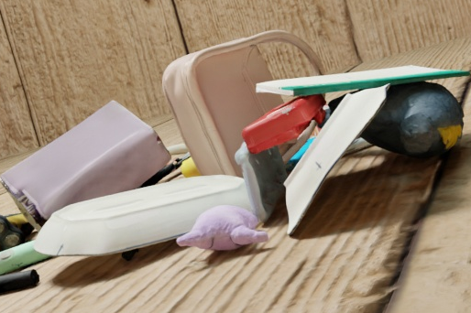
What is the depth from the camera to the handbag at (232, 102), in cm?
112.3
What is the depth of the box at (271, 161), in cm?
94.1
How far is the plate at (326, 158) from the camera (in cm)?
82.8
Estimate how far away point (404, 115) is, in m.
0.944
